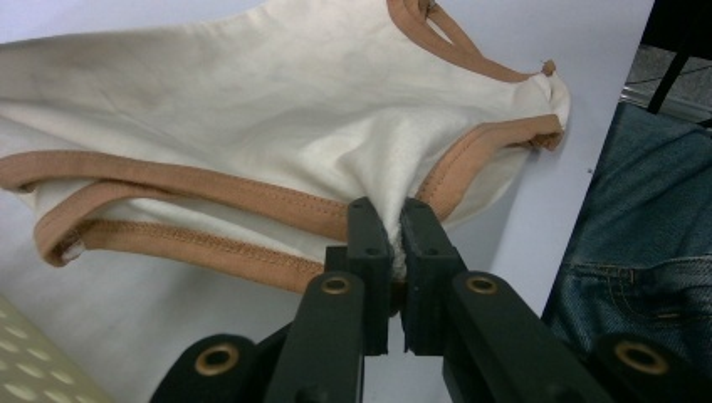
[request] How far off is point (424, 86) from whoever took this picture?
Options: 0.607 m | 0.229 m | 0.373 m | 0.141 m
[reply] 0.229 m
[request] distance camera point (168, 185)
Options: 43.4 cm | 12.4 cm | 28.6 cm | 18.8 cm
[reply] 12.4 cm
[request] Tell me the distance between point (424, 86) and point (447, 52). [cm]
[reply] 3.1 cm.
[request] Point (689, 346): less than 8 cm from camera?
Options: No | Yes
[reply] No
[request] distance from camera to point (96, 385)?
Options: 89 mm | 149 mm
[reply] 149 mm
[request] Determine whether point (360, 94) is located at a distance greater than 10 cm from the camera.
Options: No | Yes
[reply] Yes
